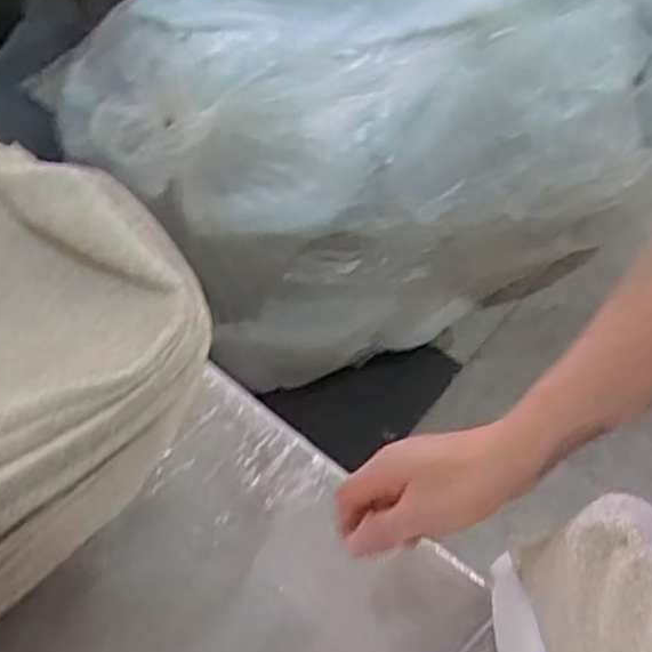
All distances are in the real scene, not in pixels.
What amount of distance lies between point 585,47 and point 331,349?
23.58 inches

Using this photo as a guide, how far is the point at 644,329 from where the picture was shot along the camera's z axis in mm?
453

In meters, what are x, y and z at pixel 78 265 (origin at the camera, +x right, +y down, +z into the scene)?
(-0.174, -0.043, 0.588)

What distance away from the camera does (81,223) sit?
595 mm

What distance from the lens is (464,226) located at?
1158mm

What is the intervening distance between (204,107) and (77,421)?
693 mm

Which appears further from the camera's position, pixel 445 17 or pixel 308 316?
pixel 308 316

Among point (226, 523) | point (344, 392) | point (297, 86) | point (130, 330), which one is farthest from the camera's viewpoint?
point (344, 392)

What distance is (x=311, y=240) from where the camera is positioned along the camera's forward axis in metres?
1.15

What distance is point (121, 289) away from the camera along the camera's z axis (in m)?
0.58

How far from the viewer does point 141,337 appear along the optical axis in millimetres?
549

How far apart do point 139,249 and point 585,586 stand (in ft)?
1.26

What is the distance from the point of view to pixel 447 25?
110.6 cm

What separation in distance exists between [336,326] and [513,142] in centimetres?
39.3

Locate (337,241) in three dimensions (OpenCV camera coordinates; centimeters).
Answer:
(2.0, -12.4, 115.6)

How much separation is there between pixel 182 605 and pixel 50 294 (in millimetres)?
242

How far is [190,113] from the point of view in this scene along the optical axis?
1118 mm

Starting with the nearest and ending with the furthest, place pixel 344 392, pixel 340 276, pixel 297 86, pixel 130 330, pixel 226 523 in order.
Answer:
1. pixel 130 330
2. pixel 226 523
3. pixel 297 86
4. pixel 340 276
5. pixel 344 392

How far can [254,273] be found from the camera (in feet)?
3.86

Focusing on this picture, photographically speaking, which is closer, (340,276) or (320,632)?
(320,632)

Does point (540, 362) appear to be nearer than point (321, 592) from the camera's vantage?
No

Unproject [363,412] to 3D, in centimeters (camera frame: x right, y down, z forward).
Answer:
(7.2, 15.9, 143.1)

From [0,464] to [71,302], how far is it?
129mm
